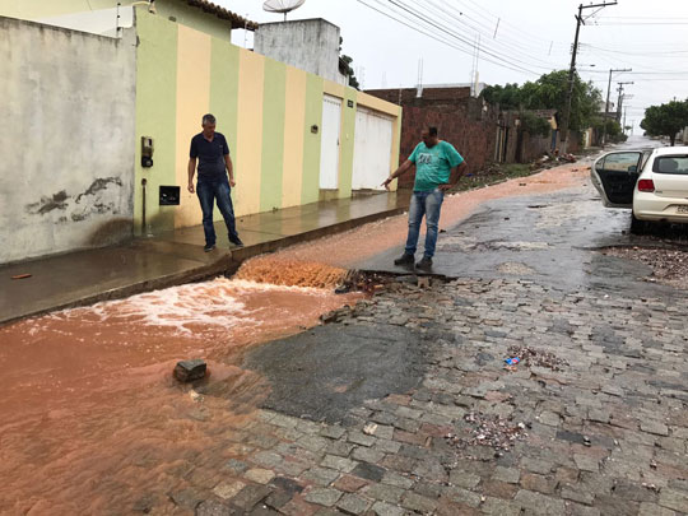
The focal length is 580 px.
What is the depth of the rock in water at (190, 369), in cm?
392.1
